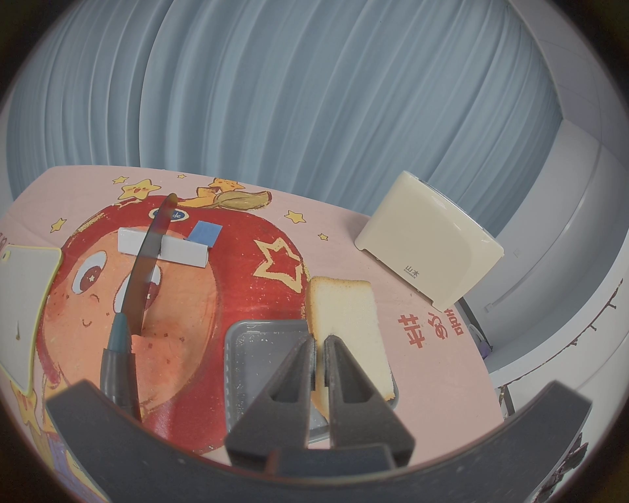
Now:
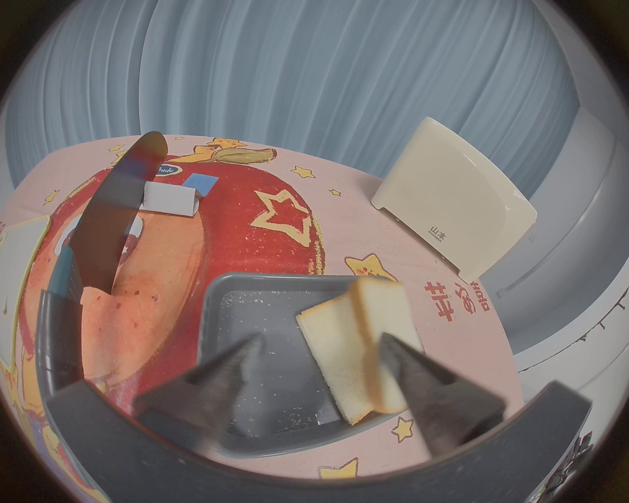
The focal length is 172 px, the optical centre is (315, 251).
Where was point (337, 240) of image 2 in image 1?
hidden
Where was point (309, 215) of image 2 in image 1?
[300, 263]
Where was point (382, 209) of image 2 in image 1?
[364, 250]
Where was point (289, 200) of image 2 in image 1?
[284, 249]
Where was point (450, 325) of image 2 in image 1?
[420, 351]
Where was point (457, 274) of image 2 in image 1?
[431, 304]
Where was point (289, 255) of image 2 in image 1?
[285, 301]
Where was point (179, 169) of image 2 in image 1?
[186, 215]
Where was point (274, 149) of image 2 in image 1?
[269, 192]
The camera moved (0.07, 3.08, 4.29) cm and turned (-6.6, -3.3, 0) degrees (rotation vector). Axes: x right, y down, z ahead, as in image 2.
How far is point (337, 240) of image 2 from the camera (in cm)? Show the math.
Same point in image 1: hidden, so can't triangulate
Depth by eye ≈ 18.6 cm
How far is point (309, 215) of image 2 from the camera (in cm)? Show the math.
Same point in image 1: (300, 263)
Lens distortion: small
Without the rotation = (300, 263) rotated by (6.6, 3.3, 0) degrees = (310, 243)
Shift in y = 243 − 215 = 28 px
Pixels from centre = 243 − 251 = -8 px
Depth = (focal length × move down − pixels from centre × move ahead) ÷ shift = (172 × 3.08 − (-8) × 4.29) ÷ 28 = (529.76 − (-34.32)) ÷ 28 = 564.08 ÷ 28 = 20.1 cm
